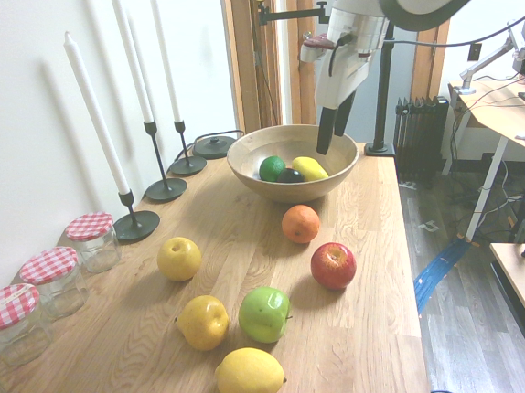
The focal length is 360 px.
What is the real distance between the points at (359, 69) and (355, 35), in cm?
8.2
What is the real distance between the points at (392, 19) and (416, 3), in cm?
4.0
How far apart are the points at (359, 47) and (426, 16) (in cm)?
13.3
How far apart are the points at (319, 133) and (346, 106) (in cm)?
9.7
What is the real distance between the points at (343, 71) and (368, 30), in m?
0.08
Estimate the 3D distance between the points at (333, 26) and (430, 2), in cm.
16.8
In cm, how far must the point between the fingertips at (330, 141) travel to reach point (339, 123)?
4.5
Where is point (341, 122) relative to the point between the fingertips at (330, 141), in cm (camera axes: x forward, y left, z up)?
1.7, -2.3, 3.7
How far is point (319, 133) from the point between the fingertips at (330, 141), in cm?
6.3
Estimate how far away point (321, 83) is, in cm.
51.6
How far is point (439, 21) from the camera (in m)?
0.41
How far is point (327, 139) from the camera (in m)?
0.60
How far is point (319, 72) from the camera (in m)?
0.51
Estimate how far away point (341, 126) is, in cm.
68.0
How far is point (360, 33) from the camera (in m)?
0.52
